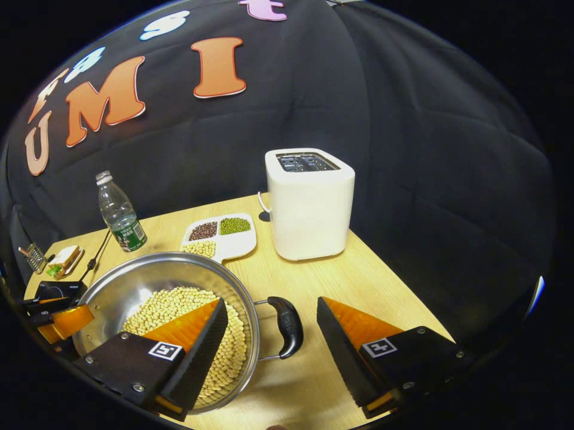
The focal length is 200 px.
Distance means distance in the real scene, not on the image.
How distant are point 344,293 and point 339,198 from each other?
144 millimetres

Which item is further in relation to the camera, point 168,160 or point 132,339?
point 168,160

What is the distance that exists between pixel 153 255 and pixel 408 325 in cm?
37.0

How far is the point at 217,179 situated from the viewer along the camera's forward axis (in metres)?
0.55

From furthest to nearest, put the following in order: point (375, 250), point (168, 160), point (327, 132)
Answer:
point (375, 250) → point (327, 132) → point (168, 160)

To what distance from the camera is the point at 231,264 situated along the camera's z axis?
0.969 feet

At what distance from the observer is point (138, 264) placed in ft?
0.69

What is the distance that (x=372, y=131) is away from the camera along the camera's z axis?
584 mm

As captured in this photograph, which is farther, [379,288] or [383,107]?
[383,107]

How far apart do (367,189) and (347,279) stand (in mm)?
549

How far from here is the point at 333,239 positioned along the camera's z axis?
27.1 cm

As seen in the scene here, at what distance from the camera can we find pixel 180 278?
0.23 meters

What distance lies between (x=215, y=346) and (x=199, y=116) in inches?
22.95

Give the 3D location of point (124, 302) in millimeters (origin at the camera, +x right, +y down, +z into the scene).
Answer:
(-233, 146, 174)

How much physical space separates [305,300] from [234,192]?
0.46m

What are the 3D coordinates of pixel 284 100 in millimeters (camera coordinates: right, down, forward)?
(3, -406, 495)

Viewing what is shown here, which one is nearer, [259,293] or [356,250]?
[259,293]

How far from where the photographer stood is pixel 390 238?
2.139ft

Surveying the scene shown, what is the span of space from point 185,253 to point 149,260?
0.06m

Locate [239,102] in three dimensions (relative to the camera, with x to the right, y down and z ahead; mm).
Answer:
(-130, -379, 460)

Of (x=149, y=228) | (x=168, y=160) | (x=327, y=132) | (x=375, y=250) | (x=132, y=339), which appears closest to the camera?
(x=132, y=339)

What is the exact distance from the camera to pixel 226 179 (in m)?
0.56

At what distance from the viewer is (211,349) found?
8.5 cm
